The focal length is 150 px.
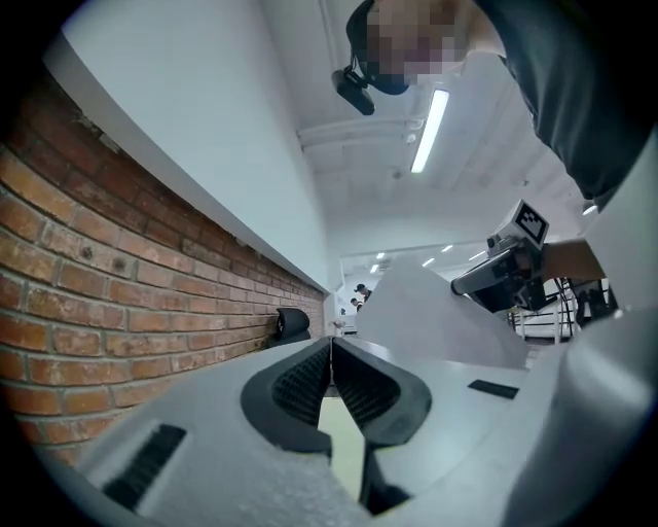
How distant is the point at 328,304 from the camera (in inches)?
105.12

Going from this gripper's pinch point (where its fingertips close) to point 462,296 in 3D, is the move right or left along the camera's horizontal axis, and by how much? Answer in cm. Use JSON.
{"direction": "right", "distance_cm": 20.0}

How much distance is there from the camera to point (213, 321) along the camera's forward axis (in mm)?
464

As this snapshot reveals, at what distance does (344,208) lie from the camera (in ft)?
10.52

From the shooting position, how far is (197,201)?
363 millimetres

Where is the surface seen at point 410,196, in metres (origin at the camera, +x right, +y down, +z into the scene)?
(1.807, -1.478, 3.022)

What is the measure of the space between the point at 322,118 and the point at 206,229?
1.91 metres

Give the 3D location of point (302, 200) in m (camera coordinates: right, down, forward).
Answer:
(-0.246, -0.603, 1.411)

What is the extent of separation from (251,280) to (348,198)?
2.70m

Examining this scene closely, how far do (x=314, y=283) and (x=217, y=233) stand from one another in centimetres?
124.6

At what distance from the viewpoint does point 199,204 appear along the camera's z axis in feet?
1.23

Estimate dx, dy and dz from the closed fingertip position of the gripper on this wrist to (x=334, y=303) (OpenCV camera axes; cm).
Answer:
(9.9, 65.1, 256.1)

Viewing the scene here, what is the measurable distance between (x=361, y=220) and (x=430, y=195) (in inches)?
68.04

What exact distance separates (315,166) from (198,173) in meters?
2.22

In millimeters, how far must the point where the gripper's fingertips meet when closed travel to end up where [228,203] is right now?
518

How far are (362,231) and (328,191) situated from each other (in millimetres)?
1007

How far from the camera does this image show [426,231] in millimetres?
2760

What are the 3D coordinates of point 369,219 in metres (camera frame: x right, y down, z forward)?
(0.843, -0.893, 3.061)

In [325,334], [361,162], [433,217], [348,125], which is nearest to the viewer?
[348,125]

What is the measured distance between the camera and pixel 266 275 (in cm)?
90.8

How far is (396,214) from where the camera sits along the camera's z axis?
9.753 feet

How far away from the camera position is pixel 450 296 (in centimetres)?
20.1

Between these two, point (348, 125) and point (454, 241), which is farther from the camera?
point (454, 241)

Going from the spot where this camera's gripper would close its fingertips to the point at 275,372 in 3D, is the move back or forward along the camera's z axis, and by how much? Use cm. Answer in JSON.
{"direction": "back", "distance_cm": 5.1}

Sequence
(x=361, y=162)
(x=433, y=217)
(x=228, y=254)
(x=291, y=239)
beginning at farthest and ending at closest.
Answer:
(x=433, y=217) → (x=361, y=162) → (x=291, y=239) → (x=228, y=254)

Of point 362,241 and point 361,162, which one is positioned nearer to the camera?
point 361,162
